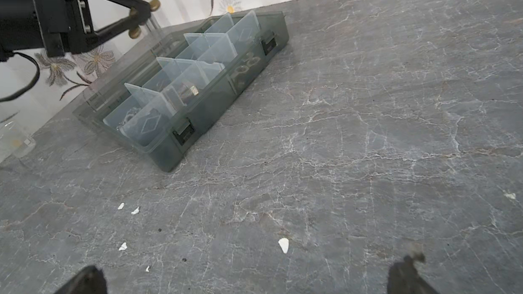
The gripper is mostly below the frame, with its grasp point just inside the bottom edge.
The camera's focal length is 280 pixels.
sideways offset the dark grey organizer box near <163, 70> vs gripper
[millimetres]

Left: 129 mm.

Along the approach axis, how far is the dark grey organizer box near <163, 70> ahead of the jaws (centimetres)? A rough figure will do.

~39 cm.

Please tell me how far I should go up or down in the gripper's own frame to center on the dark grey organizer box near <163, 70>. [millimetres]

Down: 51 mm.

